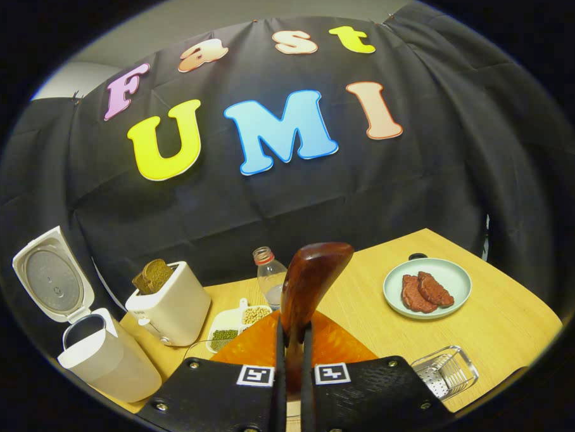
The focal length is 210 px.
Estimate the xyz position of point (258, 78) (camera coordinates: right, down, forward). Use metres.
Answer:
(-0.113, -0.594, 0.597)

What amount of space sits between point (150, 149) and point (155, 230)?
363mm

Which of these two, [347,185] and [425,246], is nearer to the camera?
[425,246]

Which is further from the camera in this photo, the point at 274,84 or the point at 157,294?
the point at 274,84

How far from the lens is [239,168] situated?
669mm

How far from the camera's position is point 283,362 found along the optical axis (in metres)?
0.07

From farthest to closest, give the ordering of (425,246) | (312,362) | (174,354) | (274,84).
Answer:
(274,84) > (425,246) > (174,354) > (312,362)

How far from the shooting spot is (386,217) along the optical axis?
2.377ft

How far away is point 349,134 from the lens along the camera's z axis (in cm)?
65.8

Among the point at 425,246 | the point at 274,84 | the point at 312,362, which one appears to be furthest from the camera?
the point at 274,84

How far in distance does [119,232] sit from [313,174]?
0.86 metres

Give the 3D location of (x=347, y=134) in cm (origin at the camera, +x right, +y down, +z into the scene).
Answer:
(21.3, -33.7, 65.9)

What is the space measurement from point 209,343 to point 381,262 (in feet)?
1.69

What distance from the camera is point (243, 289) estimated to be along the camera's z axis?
0.58 m

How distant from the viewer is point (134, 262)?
699 mm

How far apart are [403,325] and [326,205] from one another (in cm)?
51.0

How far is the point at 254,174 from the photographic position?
2.216 feet

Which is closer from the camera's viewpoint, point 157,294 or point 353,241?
point 157,294

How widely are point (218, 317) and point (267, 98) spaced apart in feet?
2.66

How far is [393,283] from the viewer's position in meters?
0.41

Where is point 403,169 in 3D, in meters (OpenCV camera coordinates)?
(0.450, -0.211, 0.686)

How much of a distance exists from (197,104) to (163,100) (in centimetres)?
17.9

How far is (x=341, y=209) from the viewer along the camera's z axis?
0.71 metres
